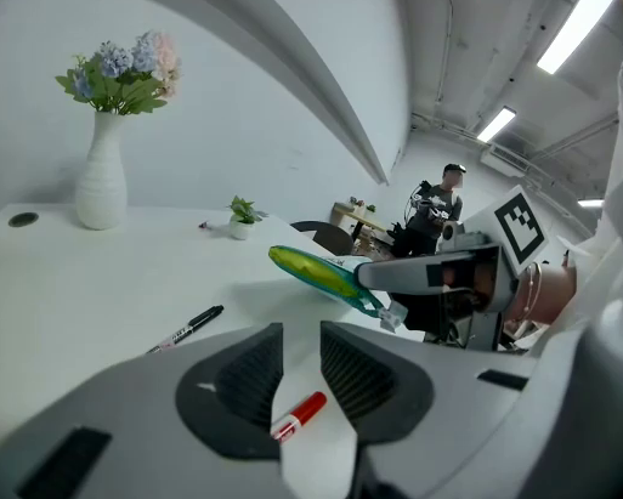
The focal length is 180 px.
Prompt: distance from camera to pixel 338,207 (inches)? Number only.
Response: 77.6

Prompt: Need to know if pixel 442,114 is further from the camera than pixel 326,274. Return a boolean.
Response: true

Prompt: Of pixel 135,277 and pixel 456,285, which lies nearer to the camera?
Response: pixel 456,285

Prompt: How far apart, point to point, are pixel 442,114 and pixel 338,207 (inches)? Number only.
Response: 122.4

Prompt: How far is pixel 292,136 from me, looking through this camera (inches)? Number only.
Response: 35.4

